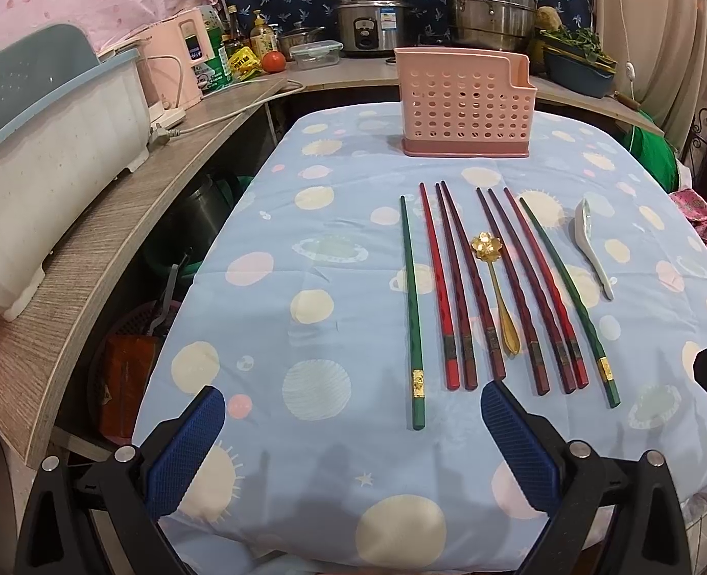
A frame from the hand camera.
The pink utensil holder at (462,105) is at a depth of 0.331 m.
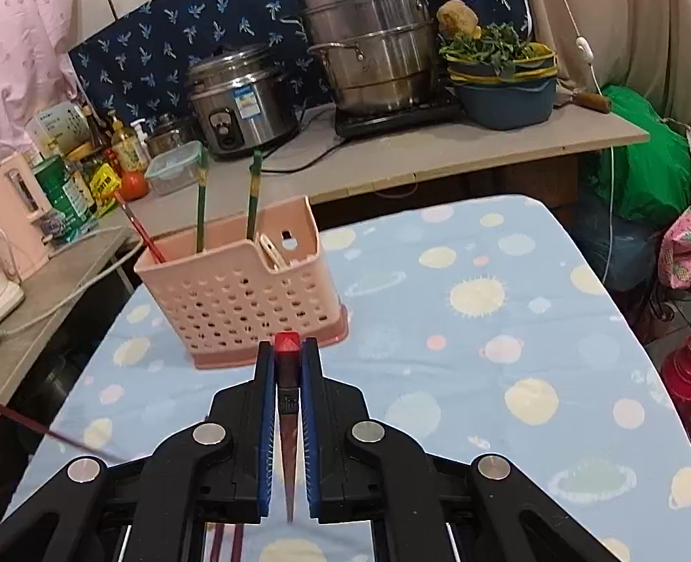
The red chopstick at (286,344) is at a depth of 0.115 m.
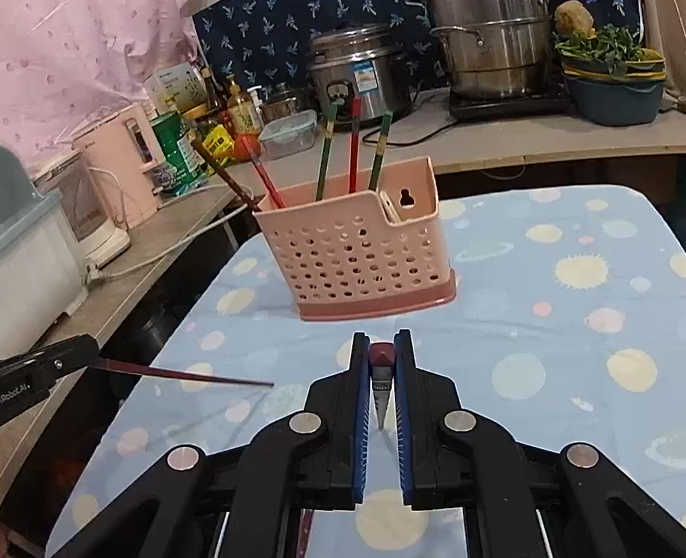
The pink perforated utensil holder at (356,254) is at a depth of 0.397 m.
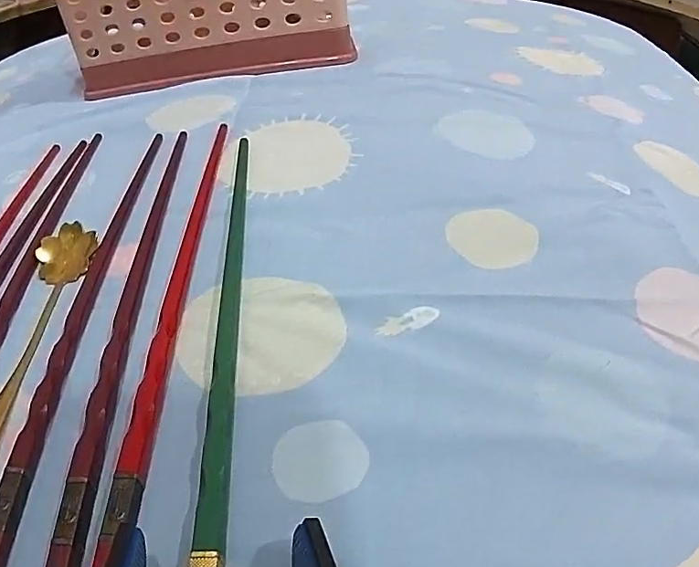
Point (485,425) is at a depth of 0.147 m.
